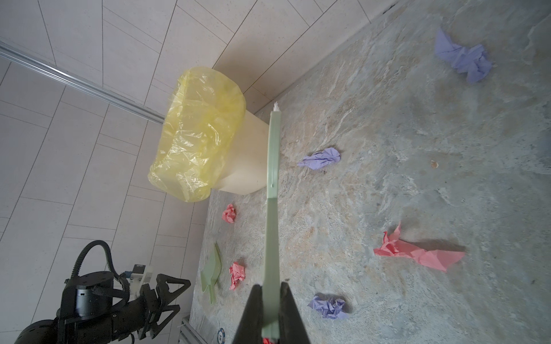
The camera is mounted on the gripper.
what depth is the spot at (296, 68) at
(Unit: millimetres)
approximately 552 millimetres

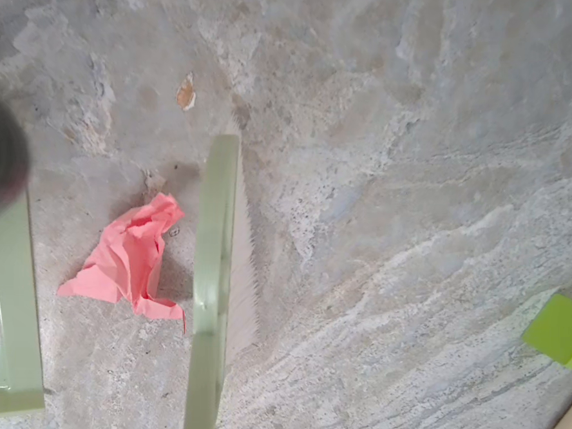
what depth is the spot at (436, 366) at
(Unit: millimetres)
approximately 277 millimetres

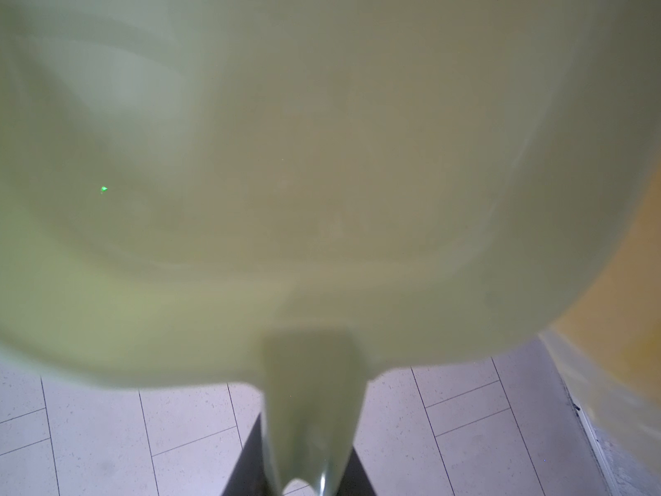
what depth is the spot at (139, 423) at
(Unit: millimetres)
approximately 336 millimetres

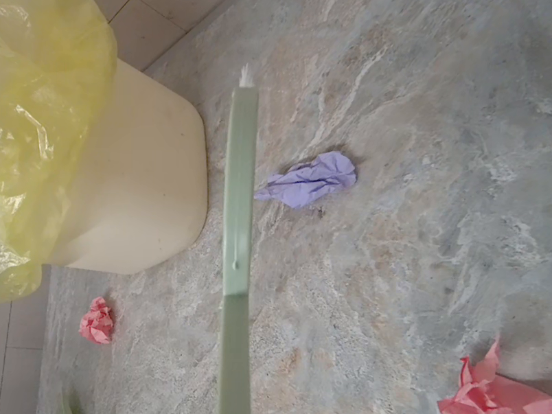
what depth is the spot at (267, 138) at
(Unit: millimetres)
approximately 476 millimetres

